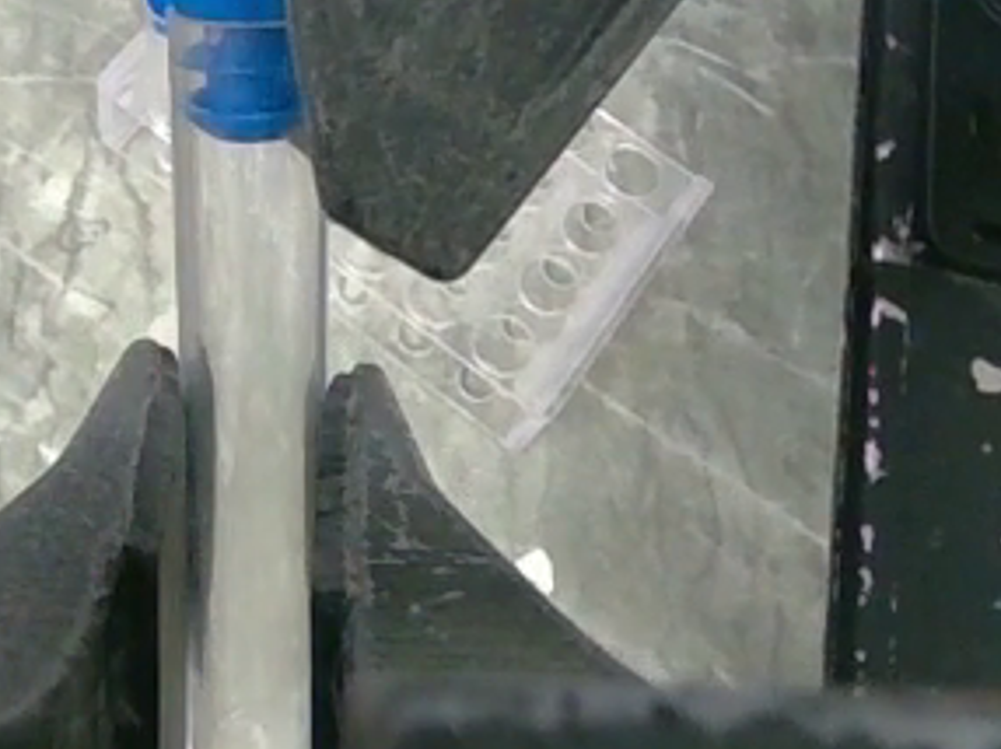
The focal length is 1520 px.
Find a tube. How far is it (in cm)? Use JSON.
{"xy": [236, 92], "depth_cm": 11.4}
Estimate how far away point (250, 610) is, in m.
0.13
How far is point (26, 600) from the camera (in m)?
0.09
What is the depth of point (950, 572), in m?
0.37
